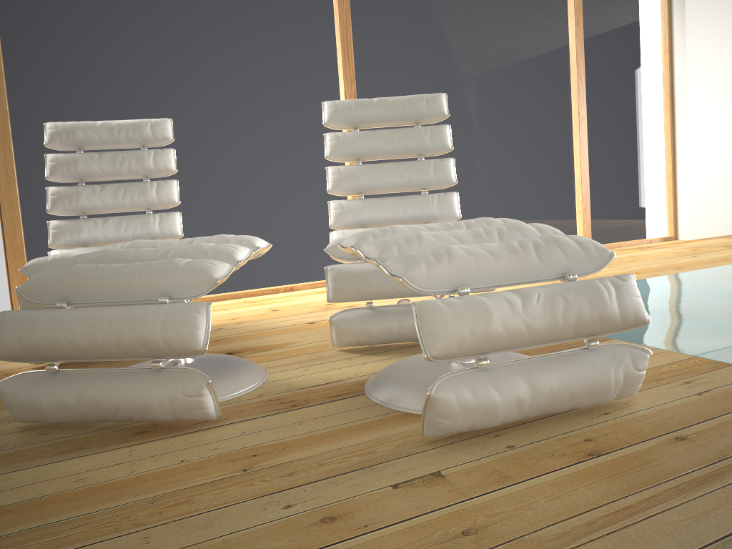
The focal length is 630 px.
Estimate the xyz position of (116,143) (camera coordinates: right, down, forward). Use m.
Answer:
(-1.16, -0.52, 2.96)

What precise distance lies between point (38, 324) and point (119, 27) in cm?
229

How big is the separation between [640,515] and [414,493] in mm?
362

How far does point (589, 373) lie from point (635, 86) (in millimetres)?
4205

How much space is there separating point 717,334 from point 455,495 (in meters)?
1.37

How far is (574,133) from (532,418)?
12.1 feet

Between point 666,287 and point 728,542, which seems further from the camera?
point 666,287

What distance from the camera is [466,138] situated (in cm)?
427

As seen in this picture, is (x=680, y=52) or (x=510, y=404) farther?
(x=680, y=52)

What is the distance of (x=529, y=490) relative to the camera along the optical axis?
1085 mm

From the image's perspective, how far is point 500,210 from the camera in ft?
14.5

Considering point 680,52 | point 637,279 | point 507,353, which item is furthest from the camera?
point 680,52

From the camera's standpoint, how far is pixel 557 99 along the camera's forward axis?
4.60 meters

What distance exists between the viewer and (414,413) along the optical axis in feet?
4.95

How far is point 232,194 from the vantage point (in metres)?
3.60

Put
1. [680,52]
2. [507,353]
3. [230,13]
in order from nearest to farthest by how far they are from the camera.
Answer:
1. [507,353]
2. [230,13]
3. [680,52]

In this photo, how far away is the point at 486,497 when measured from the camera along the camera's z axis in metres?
1.07

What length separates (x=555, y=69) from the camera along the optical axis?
4.58 metres

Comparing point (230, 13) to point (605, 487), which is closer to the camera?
point (605, 487)

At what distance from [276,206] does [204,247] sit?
1.98m

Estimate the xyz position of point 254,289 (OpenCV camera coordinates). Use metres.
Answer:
(-0.65, 0.20, 3.68)

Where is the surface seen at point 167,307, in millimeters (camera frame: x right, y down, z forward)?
(-468, 123, 1495)

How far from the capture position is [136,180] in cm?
337
